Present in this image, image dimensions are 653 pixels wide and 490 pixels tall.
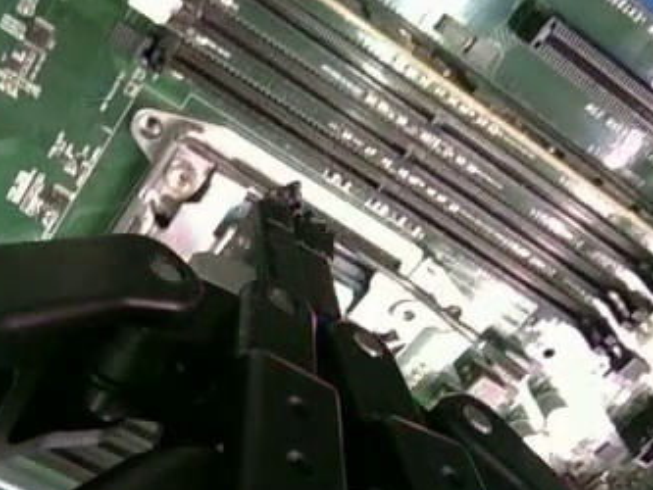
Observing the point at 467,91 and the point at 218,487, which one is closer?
the point at 218,487

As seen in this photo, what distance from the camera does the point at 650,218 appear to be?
20.3 centimetres

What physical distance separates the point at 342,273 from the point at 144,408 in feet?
0.34

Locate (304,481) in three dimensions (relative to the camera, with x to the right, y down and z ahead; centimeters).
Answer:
(-0.2, 2.5, 8.0)

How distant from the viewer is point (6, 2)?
0.553 ft

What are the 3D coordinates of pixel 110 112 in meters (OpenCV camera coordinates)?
(-0.051, -0.032, 0.182)

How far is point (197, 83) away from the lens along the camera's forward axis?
177 millimetres

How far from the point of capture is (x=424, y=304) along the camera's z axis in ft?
0.69

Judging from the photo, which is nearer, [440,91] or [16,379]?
[16,379]

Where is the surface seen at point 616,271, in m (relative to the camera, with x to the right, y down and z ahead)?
(0.074, 0.007, 0.211)

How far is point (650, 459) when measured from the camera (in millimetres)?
232

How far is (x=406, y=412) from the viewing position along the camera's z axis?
0.372 ft

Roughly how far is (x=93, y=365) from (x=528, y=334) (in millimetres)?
148

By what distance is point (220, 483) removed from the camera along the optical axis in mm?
81

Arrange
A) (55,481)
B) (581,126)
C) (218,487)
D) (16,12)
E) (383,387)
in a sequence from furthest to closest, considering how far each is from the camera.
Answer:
1. (55,481)
2. (581,126)
3. (16,12)
4. (383,387)
5. (218,487)

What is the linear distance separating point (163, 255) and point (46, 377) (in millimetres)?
27

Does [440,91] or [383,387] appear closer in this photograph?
[383,387]

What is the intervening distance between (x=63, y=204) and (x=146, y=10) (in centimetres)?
5.9

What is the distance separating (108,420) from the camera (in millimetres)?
103

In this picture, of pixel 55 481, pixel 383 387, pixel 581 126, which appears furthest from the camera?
pixel 55 481

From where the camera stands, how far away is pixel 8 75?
17.5 cm

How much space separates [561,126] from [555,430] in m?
0.09
